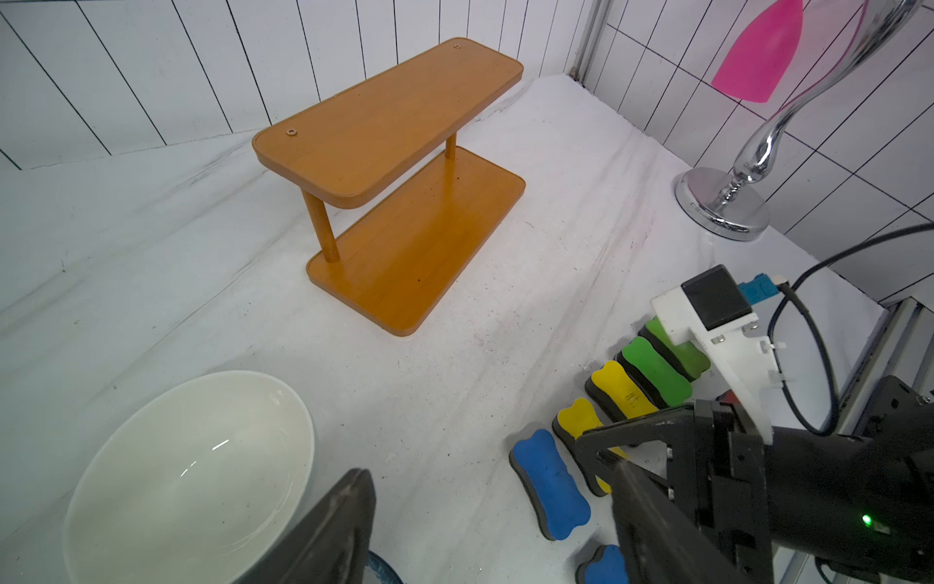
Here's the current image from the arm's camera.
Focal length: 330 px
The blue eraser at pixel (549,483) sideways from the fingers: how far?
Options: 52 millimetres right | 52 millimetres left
52 millimetres right
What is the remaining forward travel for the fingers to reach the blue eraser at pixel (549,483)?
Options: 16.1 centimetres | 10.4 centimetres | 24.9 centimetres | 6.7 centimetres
10.4 centimetres
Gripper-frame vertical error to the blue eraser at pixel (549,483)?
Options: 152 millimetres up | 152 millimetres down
152 millimetres down
